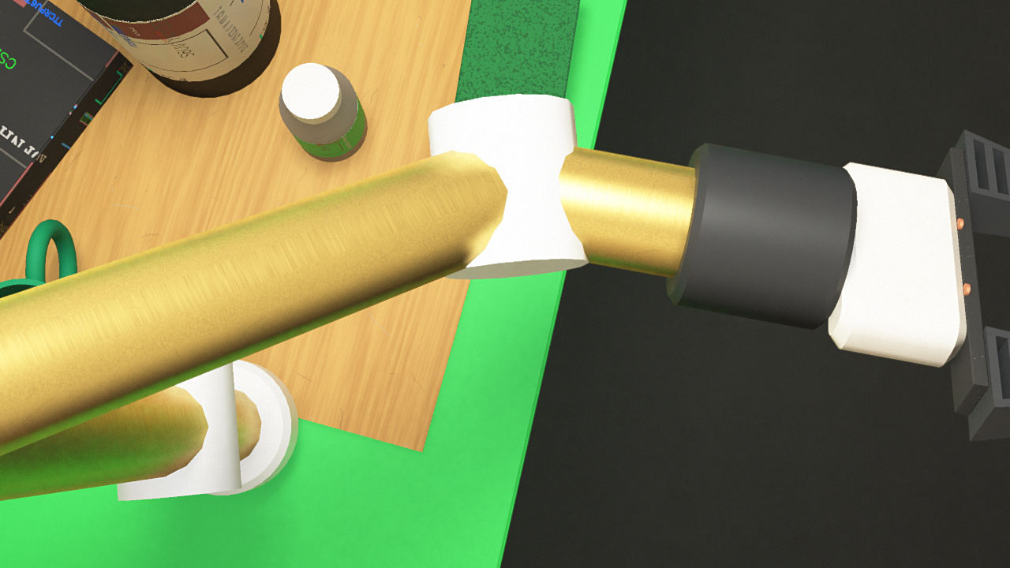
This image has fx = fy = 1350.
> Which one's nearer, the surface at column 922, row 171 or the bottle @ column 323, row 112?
The bottle @ column 323, row 112.
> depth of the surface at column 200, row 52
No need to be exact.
About 72 cm.
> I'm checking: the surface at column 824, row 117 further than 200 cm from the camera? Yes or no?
No.
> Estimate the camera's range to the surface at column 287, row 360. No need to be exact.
About 79 cm.
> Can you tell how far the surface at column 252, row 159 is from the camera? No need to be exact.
About 80 cm.
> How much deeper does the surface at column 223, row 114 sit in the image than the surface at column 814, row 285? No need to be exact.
About 30 cm.
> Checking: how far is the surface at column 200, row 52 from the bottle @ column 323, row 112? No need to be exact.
About 7 cm.
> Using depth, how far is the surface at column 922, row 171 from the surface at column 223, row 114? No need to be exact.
About 102 cm.
